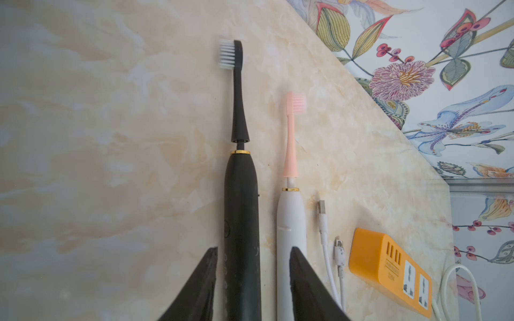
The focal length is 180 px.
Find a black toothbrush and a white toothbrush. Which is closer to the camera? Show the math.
Black toothbrush: pixel (241, 201), depth: about 11.7 cm
White toothbrush: pixel (291, 230), depth: about 13.9 cm
Compare the depths: 11.7 < 13.9
Closer: black toothbrush
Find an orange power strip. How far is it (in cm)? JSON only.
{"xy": [379, 262], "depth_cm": 18.4}
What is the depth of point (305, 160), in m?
0.185
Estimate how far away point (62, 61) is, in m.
0.091
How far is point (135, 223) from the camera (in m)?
0.101
